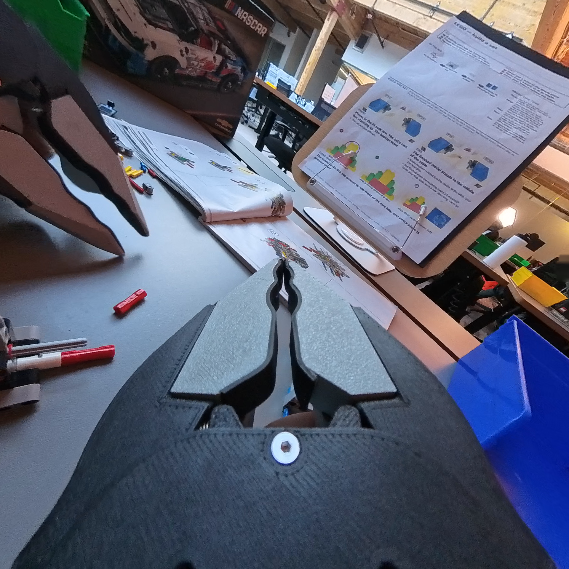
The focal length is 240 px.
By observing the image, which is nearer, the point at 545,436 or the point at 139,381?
the point at 139,381

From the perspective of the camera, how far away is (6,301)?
0.141 meters

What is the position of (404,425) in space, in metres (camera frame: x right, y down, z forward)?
(0.029, 0.034, 0.058)

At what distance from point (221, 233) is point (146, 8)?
590 mm

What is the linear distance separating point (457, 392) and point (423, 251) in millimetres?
216

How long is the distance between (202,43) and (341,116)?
39.4 cm

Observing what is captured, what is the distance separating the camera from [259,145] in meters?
2.432

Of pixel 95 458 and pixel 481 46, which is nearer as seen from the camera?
pixel 95 458

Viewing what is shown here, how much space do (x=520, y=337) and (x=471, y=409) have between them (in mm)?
212

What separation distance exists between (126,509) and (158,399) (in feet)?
0.078

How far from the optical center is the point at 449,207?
0.392 meters

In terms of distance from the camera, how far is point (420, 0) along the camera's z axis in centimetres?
467.4

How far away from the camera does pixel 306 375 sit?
7.0 cm

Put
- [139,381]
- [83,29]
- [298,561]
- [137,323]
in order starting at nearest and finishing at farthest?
1. [298,561]
2. [139,381]
3. [137,323]
4. [83,29]

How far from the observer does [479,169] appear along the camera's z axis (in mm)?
388

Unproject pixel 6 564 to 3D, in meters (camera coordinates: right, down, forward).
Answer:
(-0.099, 0.100, 0.085)

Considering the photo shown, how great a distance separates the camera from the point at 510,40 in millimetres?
446

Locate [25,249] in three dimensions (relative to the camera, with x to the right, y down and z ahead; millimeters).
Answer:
(-182, -25, 168)

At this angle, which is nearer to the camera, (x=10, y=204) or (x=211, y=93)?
(x=10, y=204)

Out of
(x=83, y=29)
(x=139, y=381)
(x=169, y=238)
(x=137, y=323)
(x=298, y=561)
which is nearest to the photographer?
(x=298, y=561)

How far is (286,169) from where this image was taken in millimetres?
2419

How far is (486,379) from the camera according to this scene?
0.234 meters

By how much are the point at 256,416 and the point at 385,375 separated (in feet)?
0.411
